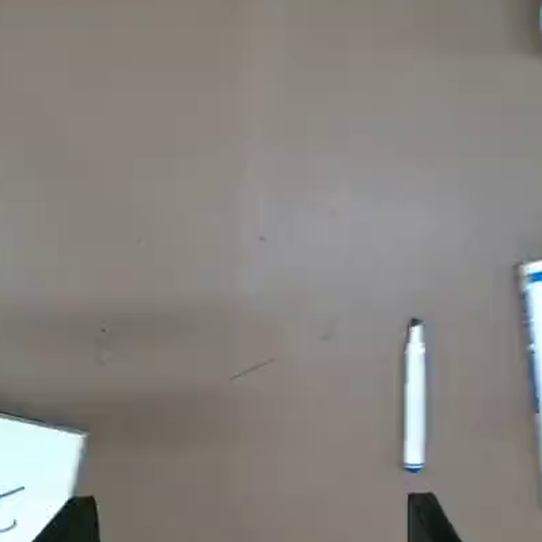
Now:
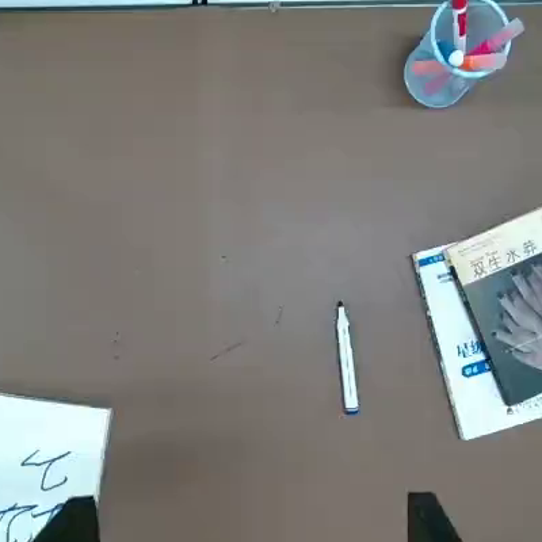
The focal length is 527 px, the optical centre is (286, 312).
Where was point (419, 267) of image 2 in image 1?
[527, 284]
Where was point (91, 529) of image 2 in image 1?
on the gripper
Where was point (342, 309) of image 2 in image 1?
[417, 330]
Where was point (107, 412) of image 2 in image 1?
[79, 438]
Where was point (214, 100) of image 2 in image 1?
[273, 15]
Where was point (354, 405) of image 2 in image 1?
[418, 461]
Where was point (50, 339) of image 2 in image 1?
[9, 330]
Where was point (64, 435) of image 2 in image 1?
[16, 464]
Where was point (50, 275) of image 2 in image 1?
[16, 240]
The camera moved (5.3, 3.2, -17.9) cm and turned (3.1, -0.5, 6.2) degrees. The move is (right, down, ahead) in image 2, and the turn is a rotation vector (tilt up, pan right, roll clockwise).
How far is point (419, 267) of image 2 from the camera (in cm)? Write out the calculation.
Same point in image 1: (527, 284)
Lens distortion: small
Without the rotation = (527, 284) rotated by (-3.1, 0.5, -6.2) degrees = (529, 286)
Shift in x = 529 - 419 = 110 px
Pixels from centre = 529 - 286 = 243 px
Depth = (focal length * move right - pixels from centre * move ahead) / shift = (527 * 5.3 - 243 * (-17.9)) / 110 = (2793.1 - (-4349.7)) / 110 = 7142.8 / 110 = 64.9 cm
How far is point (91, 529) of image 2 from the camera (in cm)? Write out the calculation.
Same point in image 1: it moves with the camera, so can't triangulate
Depth by eye ~ 13.6 cm
